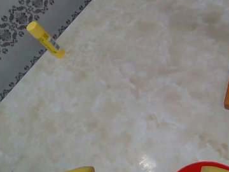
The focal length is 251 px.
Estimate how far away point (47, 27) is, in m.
0.703
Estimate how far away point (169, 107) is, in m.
0.437
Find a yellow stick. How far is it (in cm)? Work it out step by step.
Position in the image: (44, 38)
Edges: (29, 23), (62, 56)
Span in pixels = √((62 - 29)² + (56 - 23)²) = 47 px
Real span ≈ 10.7 cm
Distance = focal length · real span / span in pixels = 251 · 10.7 / 47 = 57.1 cm
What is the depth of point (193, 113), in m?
0.417
